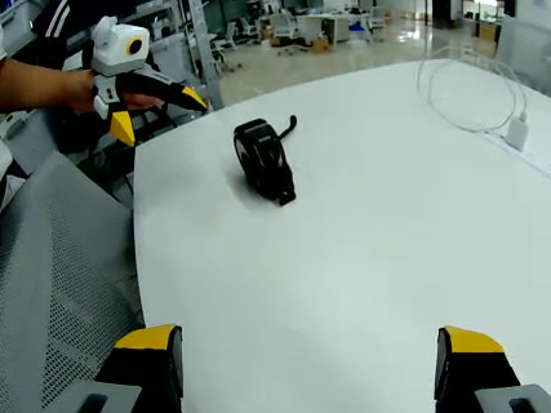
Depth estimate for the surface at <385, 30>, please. About 387.9 cm.
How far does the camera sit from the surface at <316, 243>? About 27.9 cm.
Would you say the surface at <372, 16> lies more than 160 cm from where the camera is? Yes.
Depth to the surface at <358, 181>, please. About 33.6 cm.
